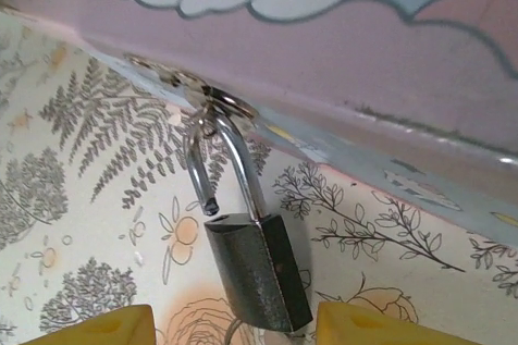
- Which half of the picture would contain the part of the pastel cartoon tin at column 402, row 44, right or left, after a flip that keeps the top and bottom edges where they are?
A) left
B) right
- A
- To push the pastel cartoon tin at column 402, row 44 out of the shot without it ever being centred, should the camera turn left or right?
A) left
B) right
- A
